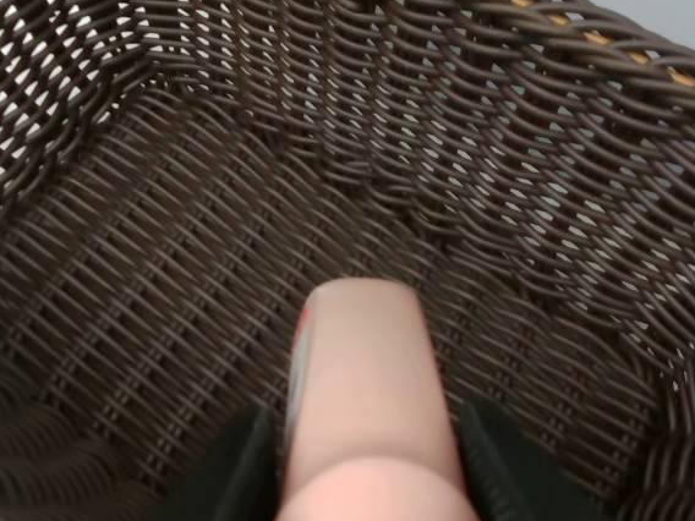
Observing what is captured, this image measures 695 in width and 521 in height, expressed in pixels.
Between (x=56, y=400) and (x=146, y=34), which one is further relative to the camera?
(x=146, y=34)

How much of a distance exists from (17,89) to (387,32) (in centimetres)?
12.6

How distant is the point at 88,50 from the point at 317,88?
85mm

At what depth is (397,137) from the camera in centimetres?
25.0

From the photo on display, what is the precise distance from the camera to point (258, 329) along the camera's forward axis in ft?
0.857

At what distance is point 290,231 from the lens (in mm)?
275

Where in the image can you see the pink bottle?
(366, 410)

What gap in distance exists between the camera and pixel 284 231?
276 millimetres

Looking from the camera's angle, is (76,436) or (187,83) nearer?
(76,436)

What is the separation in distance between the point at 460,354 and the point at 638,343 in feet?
0.194

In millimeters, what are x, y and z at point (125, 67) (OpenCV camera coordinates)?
(-85, -74, 283)

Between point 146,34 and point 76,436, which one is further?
point 146,34

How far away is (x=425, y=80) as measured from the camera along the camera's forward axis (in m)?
0.229

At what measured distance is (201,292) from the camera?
266mm

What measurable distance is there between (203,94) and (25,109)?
0.066 meters

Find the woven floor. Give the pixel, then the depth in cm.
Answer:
[185,263], 27.1 cm

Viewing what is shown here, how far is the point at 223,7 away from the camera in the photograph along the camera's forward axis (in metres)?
0.258

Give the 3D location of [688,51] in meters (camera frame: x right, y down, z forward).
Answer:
(0.085, -0.052, 0.186)

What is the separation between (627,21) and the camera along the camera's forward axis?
0.621 ft
